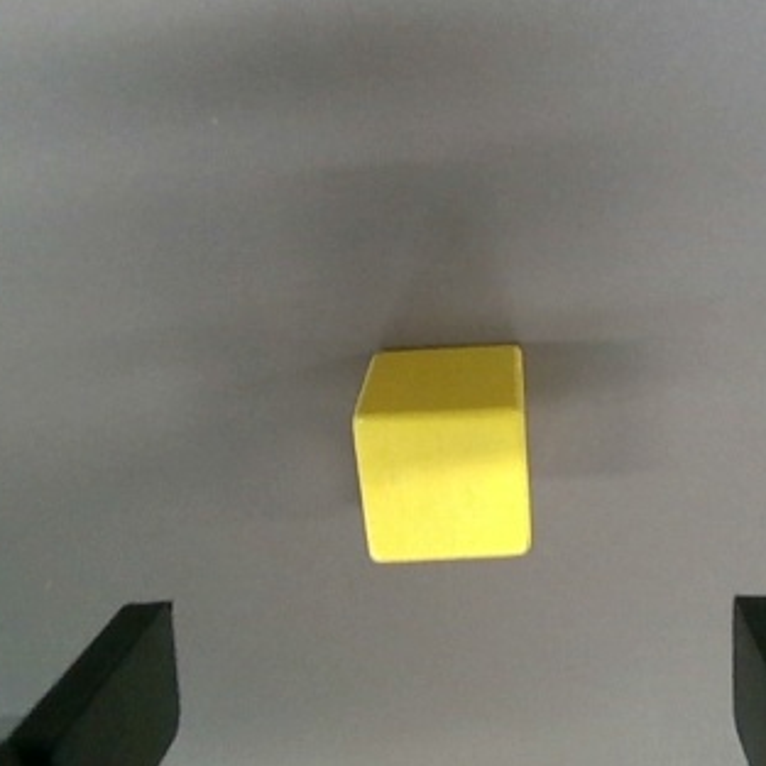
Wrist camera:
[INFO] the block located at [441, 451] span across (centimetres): 5.0
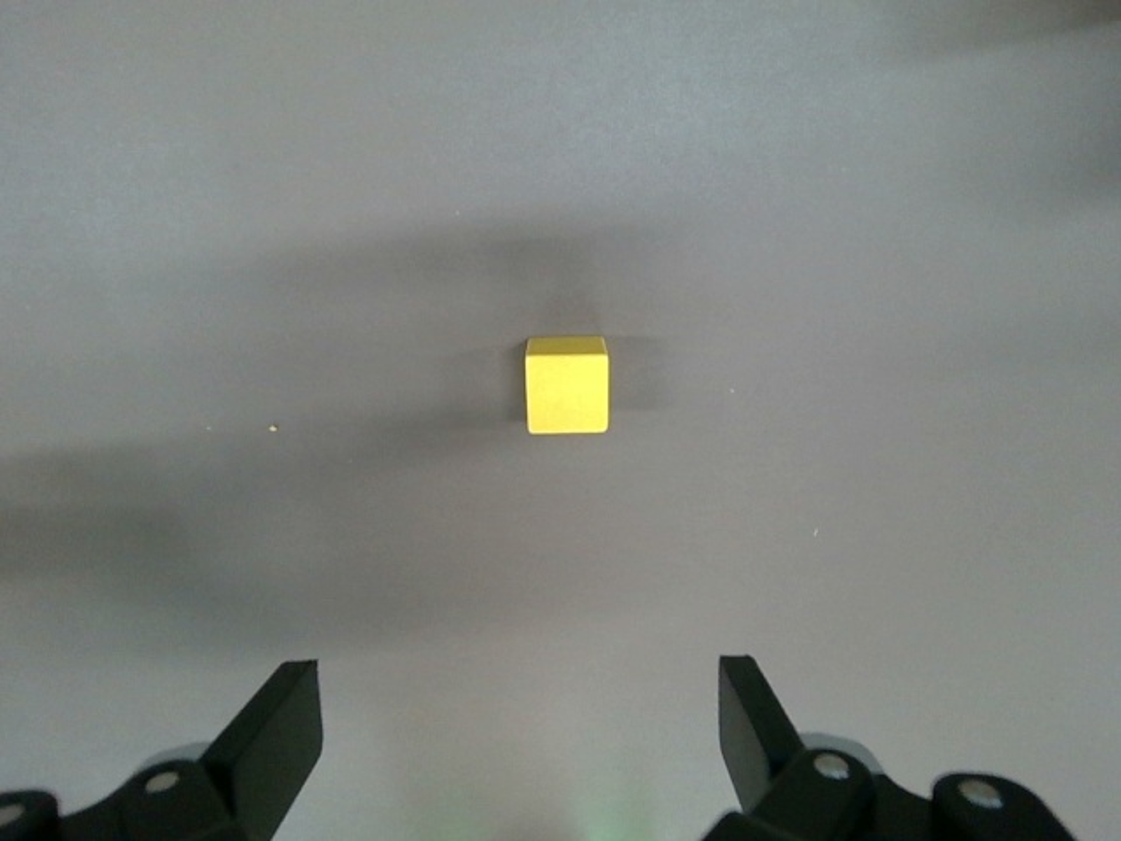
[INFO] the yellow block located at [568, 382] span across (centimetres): 5.2
